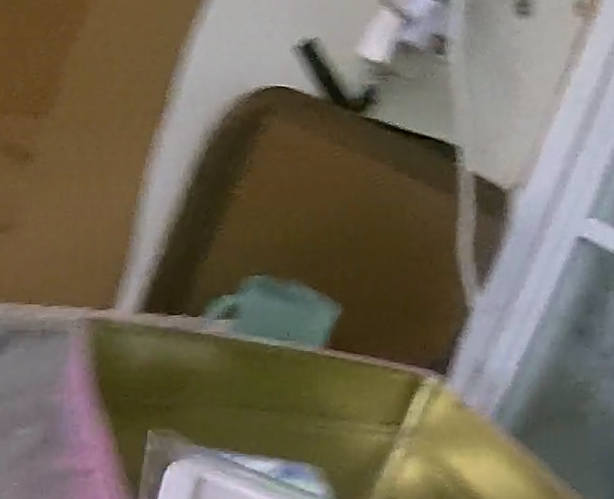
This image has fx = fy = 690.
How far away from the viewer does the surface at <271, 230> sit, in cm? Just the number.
54
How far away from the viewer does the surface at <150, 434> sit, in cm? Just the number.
44
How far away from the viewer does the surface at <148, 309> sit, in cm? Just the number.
53
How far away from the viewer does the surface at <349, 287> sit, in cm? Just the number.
60
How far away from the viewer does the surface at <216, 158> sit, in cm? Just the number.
51
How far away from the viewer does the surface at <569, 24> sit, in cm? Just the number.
67
